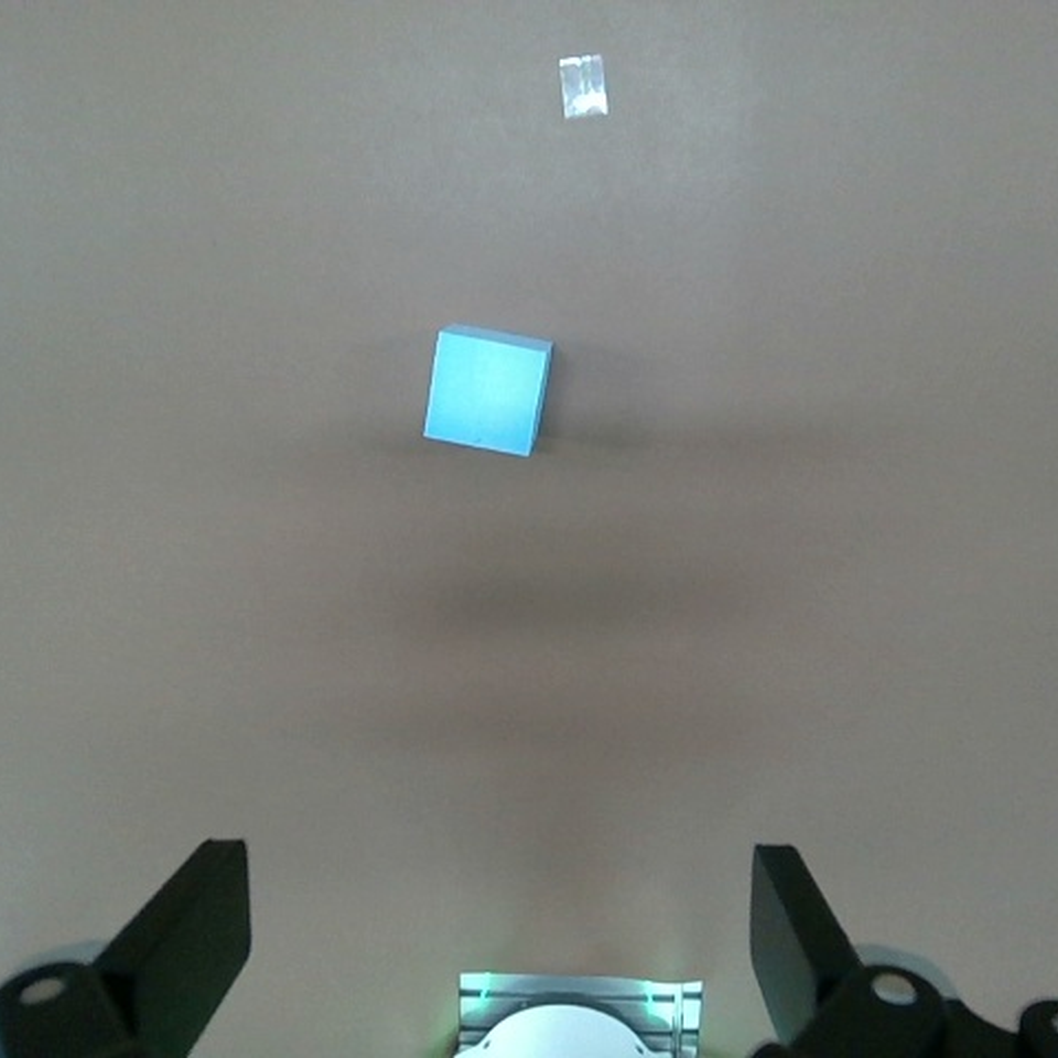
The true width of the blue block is six centimetres.
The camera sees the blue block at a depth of forty-seven centimetres.
